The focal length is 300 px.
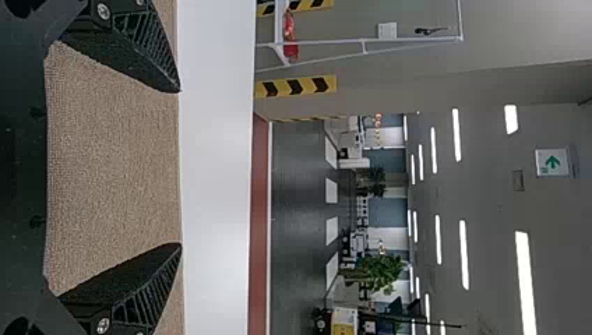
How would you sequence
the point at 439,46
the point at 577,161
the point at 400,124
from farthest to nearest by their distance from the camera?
the point at 400,124
the point at 577,161
the point at 439,46

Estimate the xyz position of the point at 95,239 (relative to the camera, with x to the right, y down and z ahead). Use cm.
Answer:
(-17.7, 6.3, 25.9)

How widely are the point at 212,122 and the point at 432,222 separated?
9.360m

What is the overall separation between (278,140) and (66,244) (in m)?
3.385

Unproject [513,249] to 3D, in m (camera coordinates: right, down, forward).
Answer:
(2.633, 1.028, 3.720)

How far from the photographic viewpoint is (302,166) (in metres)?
4.688

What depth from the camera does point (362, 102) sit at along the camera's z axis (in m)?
2.460

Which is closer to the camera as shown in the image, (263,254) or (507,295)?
(263,254)

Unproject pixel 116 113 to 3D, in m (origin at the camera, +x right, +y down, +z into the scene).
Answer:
(-0.173, -0.049, 0.283)

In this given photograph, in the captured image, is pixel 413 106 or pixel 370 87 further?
pixel 413 106

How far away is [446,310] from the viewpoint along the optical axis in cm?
729.2

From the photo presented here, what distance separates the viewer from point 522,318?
11.285 feet

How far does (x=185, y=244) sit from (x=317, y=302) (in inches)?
217.93

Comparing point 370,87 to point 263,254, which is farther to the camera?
point 263,254

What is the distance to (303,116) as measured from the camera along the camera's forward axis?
280.9 centimetres

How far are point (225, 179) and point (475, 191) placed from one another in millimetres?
5502

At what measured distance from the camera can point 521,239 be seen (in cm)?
343.8

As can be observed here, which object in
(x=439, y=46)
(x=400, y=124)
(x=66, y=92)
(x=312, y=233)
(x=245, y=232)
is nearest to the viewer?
(x=66, y=92)

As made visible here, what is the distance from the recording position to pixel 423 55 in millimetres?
2008

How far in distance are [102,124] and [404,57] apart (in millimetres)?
2093

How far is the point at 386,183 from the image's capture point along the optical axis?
1220.4cm

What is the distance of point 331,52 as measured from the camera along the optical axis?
7.102 feet

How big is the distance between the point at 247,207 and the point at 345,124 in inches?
265.31
